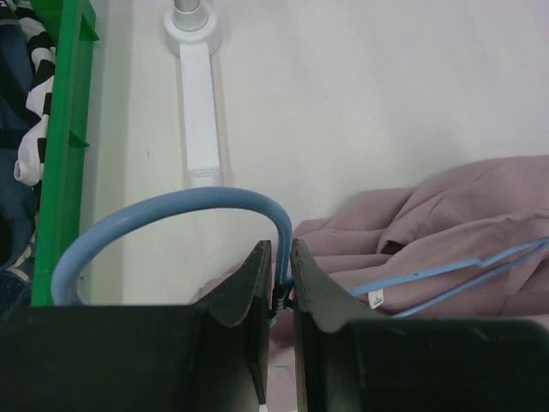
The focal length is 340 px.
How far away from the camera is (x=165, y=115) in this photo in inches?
13.33

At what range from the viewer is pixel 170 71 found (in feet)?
1.16

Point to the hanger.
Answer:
(171, 199)

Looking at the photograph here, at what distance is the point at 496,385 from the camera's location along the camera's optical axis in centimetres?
2.9

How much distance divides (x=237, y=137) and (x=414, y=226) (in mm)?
185

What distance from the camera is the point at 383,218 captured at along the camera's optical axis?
11.50 inches

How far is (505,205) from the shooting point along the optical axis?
0.954 ft

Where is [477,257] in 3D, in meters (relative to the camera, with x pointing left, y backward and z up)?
(-0.146, -0.244, -0.037)

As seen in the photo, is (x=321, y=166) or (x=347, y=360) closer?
(x=347, y=360)

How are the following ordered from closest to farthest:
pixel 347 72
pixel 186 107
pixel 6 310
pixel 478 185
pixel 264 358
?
1. pixel 264 358
2. pixel 6 310
3. pixel 478 185
4. pixel 186 107
5. pixel 347 72

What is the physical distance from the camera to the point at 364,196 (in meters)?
0.30

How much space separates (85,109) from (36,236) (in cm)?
13.7

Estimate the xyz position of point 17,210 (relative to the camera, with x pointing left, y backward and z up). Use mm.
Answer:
(199, -252, -3)

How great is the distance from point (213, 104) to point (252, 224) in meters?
0.12

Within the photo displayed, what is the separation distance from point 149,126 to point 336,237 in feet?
0.71

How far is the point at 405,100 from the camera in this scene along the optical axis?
13.87 inches

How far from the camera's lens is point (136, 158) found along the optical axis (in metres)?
0.33
